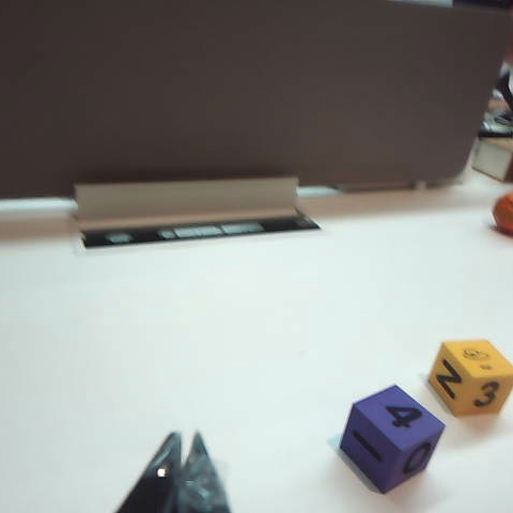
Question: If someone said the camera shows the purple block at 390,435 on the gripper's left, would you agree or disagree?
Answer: disagree

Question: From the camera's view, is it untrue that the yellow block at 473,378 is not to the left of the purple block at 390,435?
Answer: no

